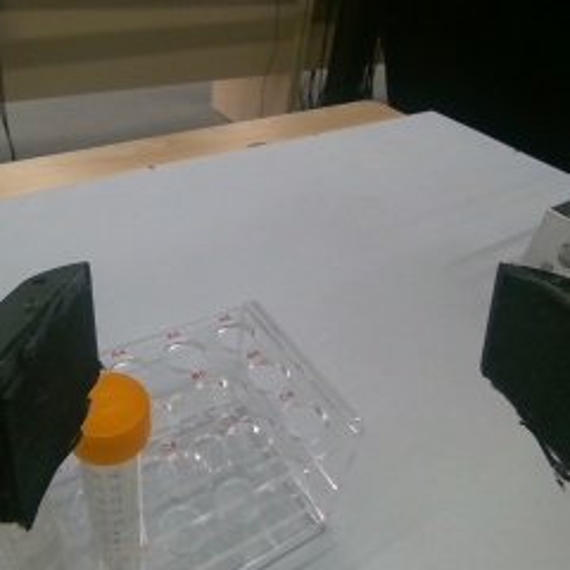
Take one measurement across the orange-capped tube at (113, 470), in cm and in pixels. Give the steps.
Real size ≈ 1.5 cm
Opposite edges: (82, 468), (139, 473)
Apparent size = √((139 - 82)² + (473 - 468)²) = 57 px
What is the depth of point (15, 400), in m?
0.066
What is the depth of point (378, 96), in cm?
162.9
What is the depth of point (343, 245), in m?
0.406
